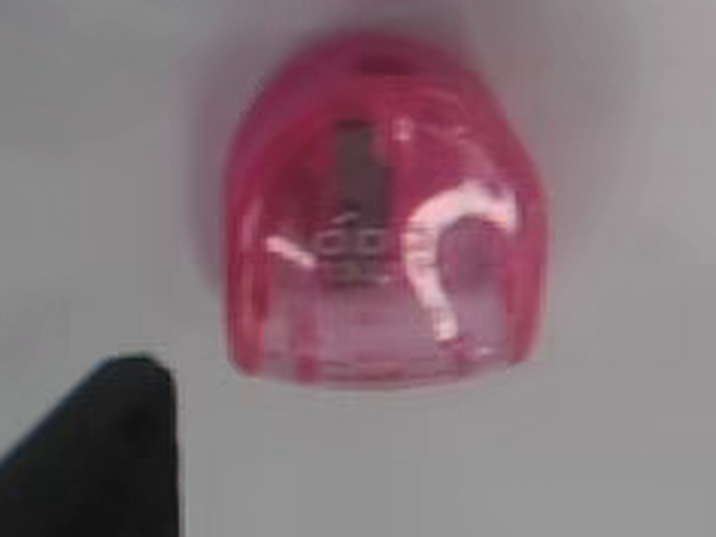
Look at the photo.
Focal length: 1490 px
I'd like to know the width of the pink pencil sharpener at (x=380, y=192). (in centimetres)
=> I'd put it at 4 cm.
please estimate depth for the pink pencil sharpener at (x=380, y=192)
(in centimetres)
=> 16 cm, roughly.
